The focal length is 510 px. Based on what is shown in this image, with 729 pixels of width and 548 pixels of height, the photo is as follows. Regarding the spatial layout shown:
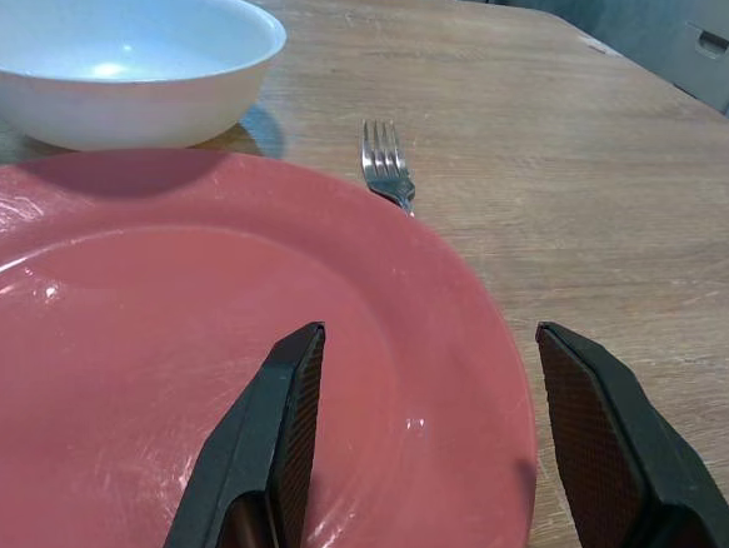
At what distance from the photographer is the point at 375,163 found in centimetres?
25.3

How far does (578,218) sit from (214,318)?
0.574 ft

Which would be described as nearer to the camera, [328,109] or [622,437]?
[622,437]

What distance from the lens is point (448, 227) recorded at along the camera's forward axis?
0.22m

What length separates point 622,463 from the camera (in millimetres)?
70

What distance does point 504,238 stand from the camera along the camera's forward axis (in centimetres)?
21.7

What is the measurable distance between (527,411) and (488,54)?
0.40 metres

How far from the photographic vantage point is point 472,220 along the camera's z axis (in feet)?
0.73

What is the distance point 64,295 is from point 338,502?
10.4cm

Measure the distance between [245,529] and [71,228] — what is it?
14.3 centimetres

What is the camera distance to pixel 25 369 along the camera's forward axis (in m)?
0.14

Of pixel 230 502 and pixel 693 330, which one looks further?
pixel 693 330

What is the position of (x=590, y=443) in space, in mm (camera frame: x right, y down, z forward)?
(36, 27, 80)

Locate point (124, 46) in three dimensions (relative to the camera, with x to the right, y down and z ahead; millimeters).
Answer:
(-125, -118, 266)

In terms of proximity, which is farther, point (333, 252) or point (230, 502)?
point (333, 252)

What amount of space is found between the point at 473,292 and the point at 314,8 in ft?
1.35

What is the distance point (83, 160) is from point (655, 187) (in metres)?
0.28

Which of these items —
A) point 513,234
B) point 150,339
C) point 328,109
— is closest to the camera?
point 150,339

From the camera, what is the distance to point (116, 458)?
121mm

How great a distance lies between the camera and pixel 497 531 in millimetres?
106

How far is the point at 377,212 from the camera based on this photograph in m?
0.19

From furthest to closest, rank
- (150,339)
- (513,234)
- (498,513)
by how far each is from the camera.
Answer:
1. (513,234)
2. (150,339)
3. (498,513)

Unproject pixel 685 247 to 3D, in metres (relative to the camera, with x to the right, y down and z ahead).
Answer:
(0.153, -0.013, 0.237)
